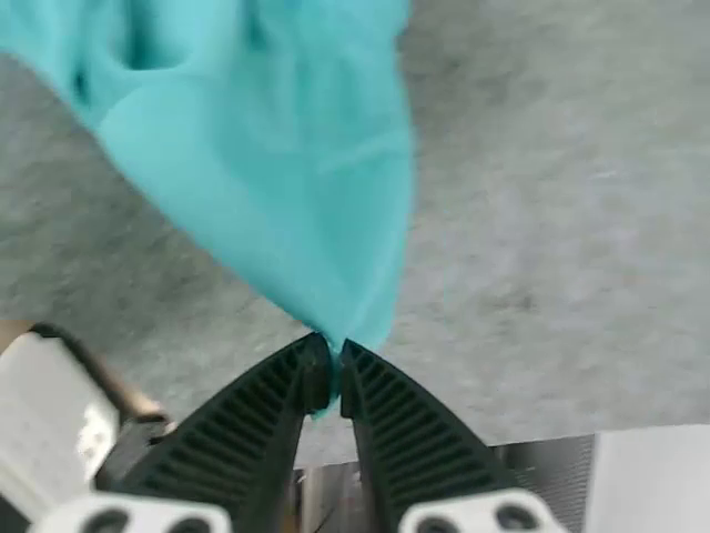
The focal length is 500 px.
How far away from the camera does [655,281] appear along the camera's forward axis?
35.7 centimetres

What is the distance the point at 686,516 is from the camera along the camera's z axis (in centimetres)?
67.3

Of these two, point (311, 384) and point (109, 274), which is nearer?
point (311, 384)

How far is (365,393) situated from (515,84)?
0.233 meters

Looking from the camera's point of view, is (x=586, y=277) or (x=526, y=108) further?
(x=586, y=277)

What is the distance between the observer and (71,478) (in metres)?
0.208

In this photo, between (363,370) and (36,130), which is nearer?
(363,370)

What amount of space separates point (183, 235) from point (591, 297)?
26.2 centimetres

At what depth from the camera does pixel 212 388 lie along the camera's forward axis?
0.861 feet

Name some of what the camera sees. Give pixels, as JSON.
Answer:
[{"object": "teal shirt", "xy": [279, 167]}]

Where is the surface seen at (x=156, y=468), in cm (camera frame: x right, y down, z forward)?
(-3.5, 3.4, 8.4)

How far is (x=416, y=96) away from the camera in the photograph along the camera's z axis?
0.264 metres

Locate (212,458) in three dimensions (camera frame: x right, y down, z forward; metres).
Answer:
(-0.027, 0.033, 0.087)

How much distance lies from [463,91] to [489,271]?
0.106 meters

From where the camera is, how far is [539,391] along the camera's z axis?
34.3 centimetres

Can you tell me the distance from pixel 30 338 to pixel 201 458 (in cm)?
18.2

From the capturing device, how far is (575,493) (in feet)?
2.804

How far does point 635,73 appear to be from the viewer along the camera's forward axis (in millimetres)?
310
